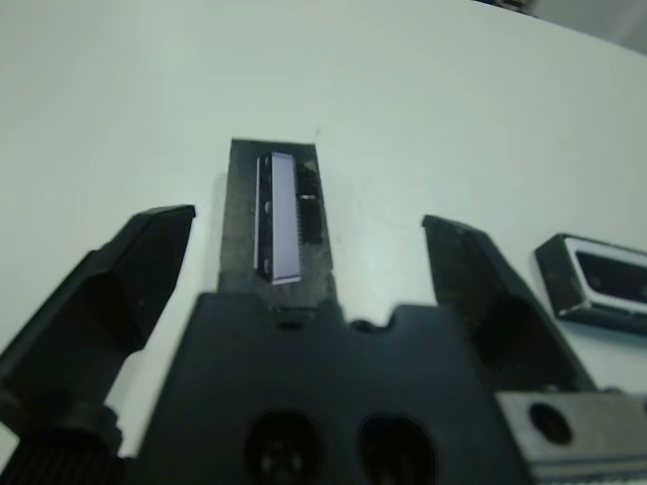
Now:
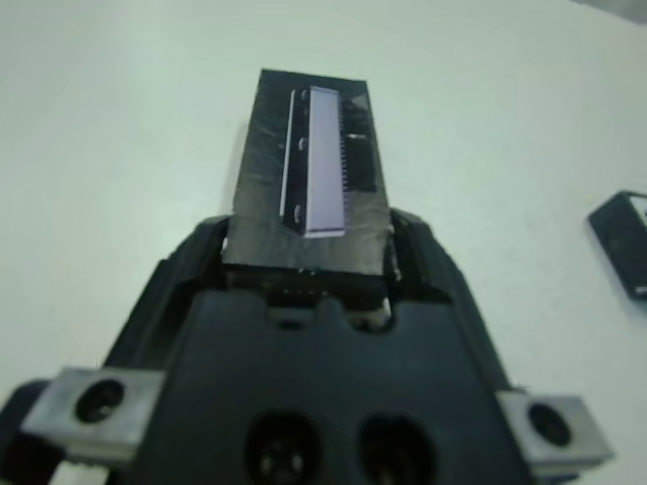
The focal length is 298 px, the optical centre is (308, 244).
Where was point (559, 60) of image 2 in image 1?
[536, 100]
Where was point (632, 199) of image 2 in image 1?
[566, 240]
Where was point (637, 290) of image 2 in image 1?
[560, 312]
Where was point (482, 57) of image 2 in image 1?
[464, 102]
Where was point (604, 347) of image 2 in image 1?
hidden
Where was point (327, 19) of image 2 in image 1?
[330, 72]
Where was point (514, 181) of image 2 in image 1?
[475, 220]
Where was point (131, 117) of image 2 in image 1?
[175, 169]
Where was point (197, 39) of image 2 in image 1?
[222, 97]
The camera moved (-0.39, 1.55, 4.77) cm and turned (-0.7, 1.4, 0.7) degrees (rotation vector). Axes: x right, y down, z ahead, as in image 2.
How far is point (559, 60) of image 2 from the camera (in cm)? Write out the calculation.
In image 1: (536, 100)
Lens distortion: too large to triangulate
Estimated depth ≈ 29.8 cm
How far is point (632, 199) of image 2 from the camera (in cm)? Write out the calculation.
In image 1: (566, 240)
Lens distortion: too large to triangulate
Estimated depth ≈ 14.3 cm
